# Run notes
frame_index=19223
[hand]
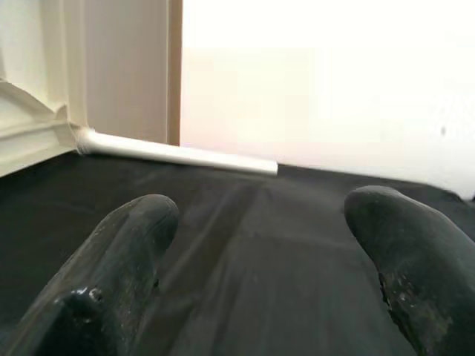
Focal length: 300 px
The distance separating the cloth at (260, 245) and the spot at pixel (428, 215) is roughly 24.2 cm.
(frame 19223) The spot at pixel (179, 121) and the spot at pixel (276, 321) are 45.7 cm apart.
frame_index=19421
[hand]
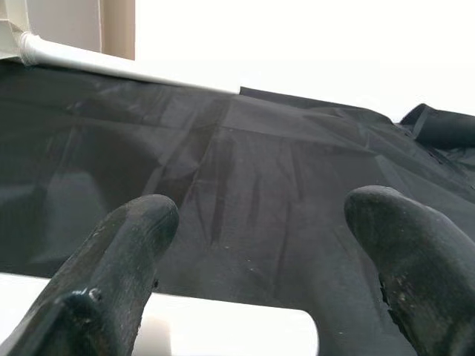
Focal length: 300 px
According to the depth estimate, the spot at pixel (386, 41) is 55.1 cm from the camera.
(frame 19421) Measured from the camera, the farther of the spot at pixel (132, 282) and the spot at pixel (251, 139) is the spot at pixel (251, 139).
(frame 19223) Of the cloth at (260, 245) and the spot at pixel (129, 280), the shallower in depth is the spot at pixel (129, 280).
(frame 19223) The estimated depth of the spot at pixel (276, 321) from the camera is 20.7 cm.
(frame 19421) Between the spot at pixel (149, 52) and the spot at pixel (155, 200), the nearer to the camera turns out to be the spot at pixel (155, 200).
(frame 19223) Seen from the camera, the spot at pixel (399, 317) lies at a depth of 7.1 cm.
